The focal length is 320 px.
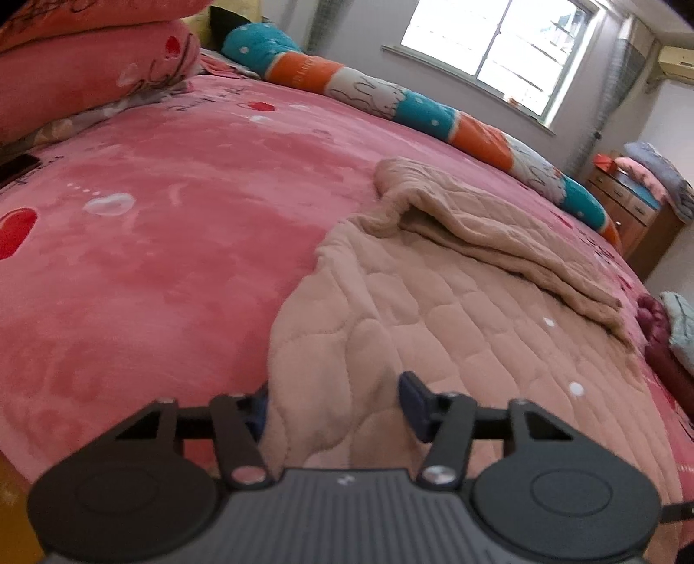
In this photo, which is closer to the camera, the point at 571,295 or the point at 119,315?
the point at 119,315

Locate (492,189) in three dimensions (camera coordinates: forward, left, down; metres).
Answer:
(0.637, -0.328, -0.252)

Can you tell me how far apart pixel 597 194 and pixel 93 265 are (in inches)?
101.81

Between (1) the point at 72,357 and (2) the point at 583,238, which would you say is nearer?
(1) the point at 72,357

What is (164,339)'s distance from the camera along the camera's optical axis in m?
0.152

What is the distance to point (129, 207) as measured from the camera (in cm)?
22.1

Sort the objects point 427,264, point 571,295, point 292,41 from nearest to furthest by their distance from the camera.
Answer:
point 427,264
point 571,295
point 292,41

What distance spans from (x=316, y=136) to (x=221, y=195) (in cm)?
30.7

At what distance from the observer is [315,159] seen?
0.430m

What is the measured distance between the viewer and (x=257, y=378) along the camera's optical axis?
0.156 metres

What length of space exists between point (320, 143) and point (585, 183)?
7.865ft

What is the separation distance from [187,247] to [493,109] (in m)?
2.522

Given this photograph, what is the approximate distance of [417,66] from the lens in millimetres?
1846

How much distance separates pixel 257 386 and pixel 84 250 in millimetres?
164

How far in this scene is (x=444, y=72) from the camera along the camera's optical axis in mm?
1830

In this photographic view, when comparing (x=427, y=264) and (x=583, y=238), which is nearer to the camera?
(x=427, y=264)

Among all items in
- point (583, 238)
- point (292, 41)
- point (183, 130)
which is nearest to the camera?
point (183, 130)

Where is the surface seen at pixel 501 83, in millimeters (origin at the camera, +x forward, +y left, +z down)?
(1873, -1213, -1706)

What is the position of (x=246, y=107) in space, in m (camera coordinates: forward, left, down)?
(0.535, 0.199, -0.387)

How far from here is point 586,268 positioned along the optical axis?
373 millimetres

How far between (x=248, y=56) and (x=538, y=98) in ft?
7.410

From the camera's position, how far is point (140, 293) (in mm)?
167

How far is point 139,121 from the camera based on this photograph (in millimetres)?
375
